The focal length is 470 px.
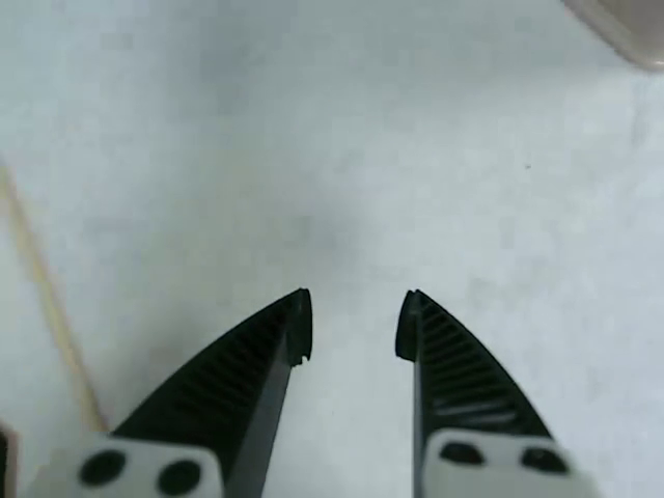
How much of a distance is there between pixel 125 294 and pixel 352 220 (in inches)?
3.98

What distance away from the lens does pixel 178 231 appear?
201mm

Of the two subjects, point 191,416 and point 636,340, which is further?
point 636,340

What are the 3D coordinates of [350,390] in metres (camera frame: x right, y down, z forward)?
(0.003, 0.055, 0.183)

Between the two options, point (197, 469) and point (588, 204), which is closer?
point (197, 469)

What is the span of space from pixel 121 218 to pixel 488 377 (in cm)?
17.0

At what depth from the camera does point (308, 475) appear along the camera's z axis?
178mm

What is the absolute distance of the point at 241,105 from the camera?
209 mm

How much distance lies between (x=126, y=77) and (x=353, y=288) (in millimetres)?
144

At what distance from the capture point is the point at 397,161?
201 mm

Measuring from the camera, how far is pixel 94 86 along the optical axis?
0.712ft

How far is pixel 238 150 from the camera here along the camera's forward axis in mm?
205

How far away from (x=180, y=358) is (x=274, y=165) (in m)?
0.09

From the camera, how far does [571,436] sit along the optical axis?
176 mm

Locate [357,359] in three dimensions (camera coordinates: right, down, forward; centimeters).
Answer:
(0.6, 4.4, 18.5)

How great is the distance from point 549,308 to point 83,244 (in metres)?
0.20

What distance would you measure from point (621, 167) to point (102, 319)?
0.22m

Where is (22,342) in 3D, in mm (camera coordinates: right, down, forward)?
(-134, 39, 197)

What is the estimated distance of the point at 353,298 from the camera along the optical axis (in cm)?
19.0

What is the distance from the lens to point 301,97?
0.684ft

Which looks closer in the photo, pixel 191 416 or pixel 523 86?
pixel 191 416
